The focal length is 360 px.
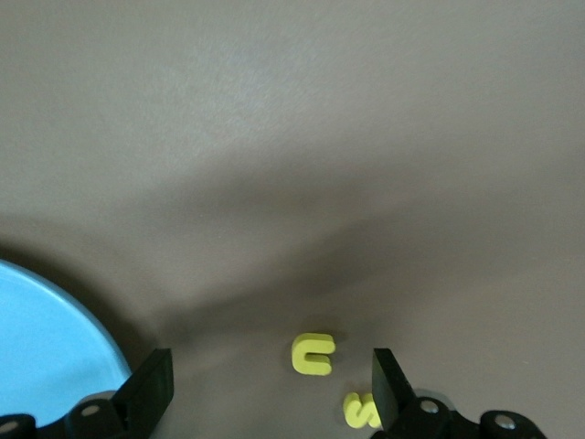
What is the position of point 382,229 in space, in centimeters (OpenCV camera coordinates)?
(4.9, 0.3, 20.1)

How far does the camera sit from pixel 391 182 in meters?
0.196

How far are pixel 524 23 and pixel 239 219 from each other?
0.182 metres

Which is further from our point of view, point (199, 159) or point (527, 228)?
point (527, 228)

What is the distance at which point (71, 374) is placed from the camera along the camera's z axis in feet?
0.649

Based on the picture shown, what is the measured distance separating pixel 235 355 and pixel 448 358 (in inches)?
5.25

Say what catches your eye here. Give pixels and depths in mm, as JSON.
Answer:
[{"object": "blue plate", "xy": [46, 347], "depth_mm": 194}]

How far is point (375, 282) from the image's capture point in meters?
0.208

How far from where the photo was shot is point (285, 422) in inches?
8.81

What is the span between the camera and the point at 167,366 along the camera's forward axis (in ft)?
0.482

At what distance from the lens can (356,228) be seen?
20.0cm

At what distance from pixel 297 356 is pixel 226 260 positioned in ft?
0.231

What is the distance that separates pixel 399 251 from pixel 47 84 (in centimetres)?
20.3

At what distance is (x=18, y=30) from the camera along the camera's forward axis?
167 mm

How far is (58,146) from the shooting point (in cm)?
17.9

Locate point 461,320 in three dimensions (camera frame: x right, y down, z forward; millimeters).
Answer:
(102, 60, 217)

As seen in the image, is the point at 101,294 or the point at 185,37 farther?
the point at 101,294
